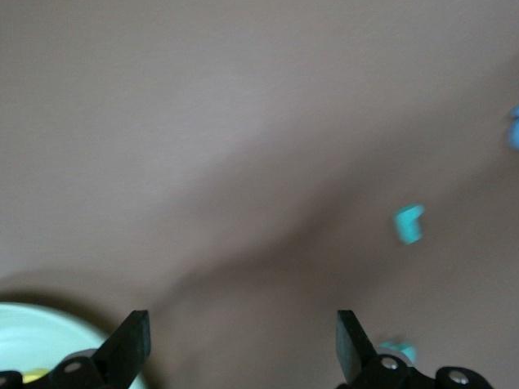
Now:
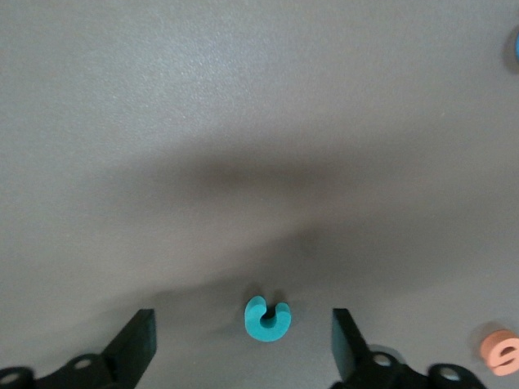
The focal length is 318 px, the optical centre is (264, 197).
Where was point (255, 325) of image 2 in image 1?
hidden
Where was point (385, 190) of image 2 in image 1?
[449, 251]
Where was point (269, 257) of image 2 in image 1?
[384, 314]
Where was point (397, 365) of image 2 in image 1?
on the gripper
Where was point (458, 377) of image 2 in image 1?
on the gripper
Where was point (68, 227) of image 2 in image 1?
[254, 329]
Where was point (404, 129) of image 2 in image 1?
[451, 210]
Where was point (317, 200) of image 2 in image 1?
[406, 270]
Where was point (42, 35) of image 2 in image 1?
[223, 221]
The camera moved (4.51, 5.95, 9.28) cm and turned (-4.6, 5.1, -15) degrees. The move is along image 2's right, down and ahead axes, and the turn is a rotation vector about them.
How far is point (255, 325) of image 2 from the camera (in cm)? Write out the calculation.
Same point in image 1: hidden, so can't triangulate
Depth by eye ≈ 17.1 cm
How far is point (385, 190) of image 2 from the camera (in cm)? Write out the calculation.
Same point in image 1: (449, 251)
Lens distortion: small
Corrected for the turn = (449, 251) rotated by (4.6, -5.1, 15) degrees = (395, 263)
Shift in y = 263 - 190 = 73 px
Pixels from centre = 263 - 197 = 66 px
Depth = (focal length × move down - pixels from centre × move ahead) / shift = (318 × 5.95 - 66 × 9.28) / 73 = (1892.1 - 612.48) / 73 = 1279.62 / 73 = 17.5 cm
